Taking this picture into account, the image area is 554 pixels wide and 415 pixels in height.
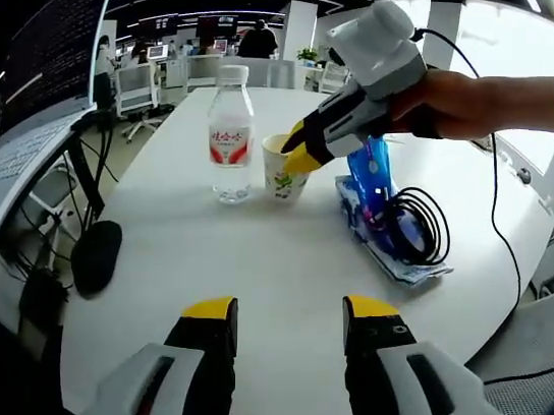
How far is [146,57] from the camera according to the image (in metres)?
1.637

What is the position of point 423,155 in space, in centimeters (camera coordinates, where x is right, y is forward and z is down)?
(45.2, 54.3, -16.3)

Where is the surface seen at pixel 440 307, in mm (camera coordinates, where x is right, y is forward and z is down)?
(194, 182, 123)

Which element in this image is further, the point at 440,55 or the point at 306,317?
the point at 440,55

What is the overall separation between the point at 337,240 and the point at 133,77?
257.9cm

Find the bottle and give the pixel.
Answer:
(230, 134)

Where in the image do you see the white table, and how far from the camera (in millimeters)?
(264,257), 229 millimeters

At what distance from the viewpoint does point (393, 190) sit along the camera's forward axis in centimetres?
27.2

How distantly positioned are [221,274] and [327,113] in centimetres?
19.9

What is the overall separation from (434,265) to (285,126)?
468 mm

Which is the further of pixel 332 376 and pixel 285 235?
pixel 285 235

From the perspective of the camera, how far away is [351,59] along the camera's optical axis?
0.428ft

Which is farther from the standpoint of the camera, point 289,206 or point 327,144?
point 289,206

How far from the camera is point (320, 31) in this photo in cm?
431.2

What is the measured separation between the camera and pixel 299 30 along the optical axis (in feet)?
13.773

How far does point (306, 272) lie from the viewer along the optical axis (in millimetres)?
220

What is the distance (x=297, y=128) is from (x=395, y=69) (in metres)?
0.136

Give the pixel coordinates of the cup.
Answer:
[281,166]

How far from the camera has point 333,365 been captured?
14.4cm

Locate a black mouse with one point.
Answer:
(93, 257)

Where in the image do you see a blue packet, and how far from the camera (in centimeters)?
(374, 171), 27.3 centimeters

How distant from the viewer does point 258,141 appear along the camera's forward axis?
0.447 meters

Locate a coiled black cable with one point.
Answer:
(419,221)
